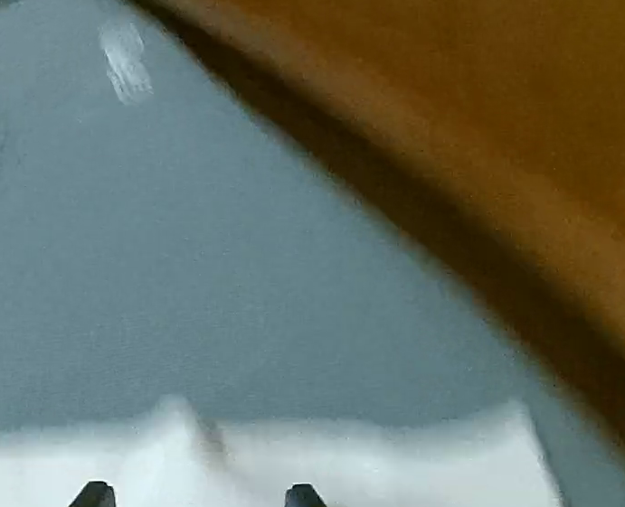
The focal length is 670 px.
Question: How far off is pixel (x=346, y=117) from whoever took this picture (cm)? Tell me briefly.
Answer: Depth: 25.4cm.

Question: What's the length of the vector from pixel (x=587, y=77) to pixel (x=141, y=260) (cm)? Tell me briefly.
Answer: About 18.9cm, straight-line.

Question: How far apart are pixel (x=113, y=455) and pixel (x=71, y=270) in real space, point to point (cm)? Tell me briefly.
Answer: ~10.8cm

